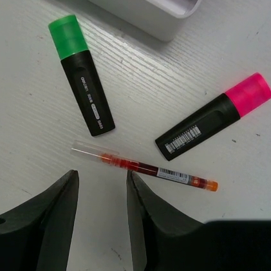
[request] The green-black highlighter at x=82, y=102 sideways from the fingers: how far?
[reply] 0.022 m left
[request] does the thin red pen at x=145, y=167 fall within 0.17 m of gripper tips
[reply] Yes
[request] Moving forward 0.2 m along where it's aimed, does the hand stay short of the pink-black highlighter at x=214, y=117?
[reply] No
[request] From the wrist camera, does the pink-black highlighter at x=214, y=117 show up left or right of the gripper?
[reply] Right
